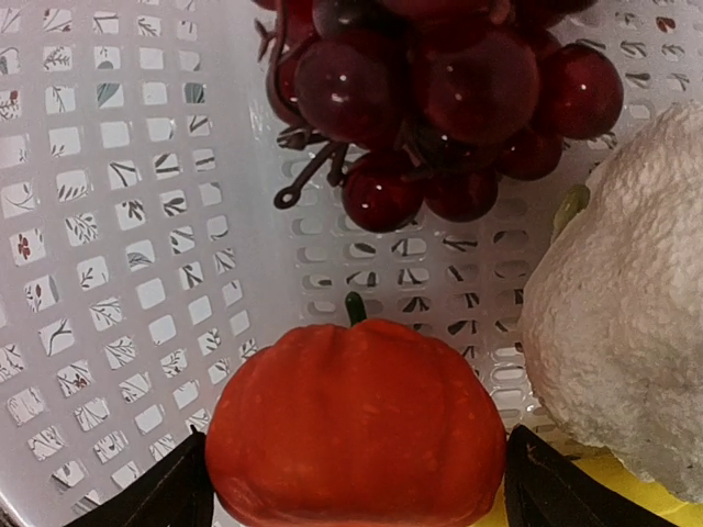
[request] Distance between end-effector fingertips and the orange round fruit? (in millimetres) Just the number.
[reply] 29
